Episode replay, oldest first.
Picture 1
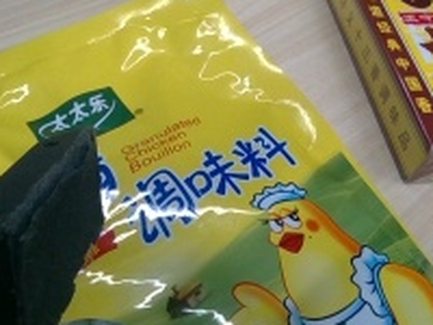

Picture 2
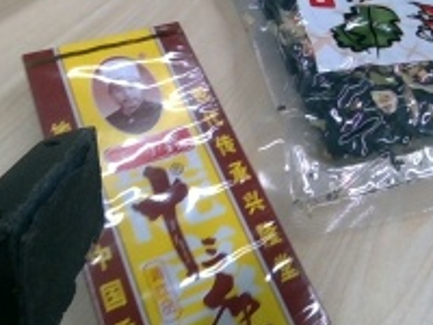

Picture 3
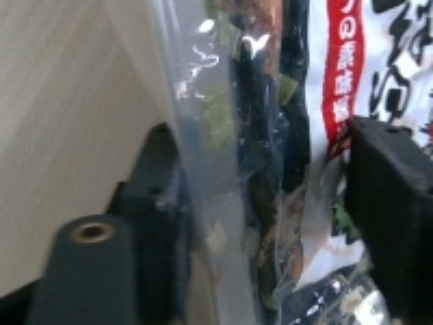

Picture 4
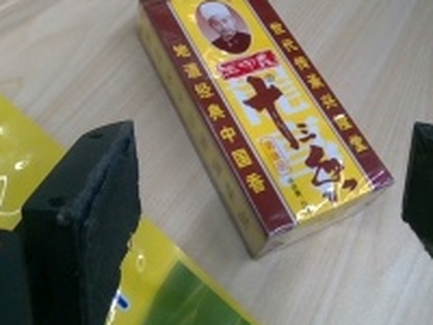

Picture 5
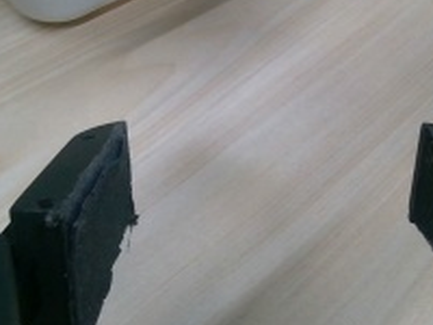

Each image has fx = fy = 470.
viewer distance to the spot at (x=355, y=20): 23.2 cm
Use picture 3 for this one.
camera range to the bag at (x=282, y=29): 8.6 cm
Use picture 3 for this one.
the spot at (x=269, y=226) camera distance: 9.7 cm
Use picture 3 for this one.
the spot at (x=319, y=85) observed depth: 9.6 cm
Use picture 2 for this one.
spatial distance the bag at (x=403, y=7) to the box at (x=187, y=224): 14.9 cm
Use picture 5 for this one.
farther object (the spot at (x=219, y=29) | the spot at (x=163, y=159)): The spot at (x=219, y=29)
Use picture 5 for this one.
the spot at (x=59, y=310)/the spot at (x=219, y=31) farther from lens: The spot at (x=219, y=31)
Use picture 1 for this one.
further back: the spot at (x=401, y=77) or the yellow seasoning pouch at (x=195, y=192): The spot at (x=401, y=77)
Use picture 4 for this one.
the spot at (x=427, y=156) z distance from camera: 9.3 cm
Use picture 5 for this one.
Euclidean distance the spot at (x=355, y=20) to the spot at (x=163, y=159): 12.5 cm
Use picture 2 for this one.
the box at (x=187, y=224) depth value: 14.1 cm
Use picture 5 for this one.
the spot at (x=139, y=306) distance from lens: 15.5 cm
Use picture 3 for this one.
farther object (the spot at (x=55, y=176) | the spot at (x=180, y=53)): The spot at (x=55, y=176)
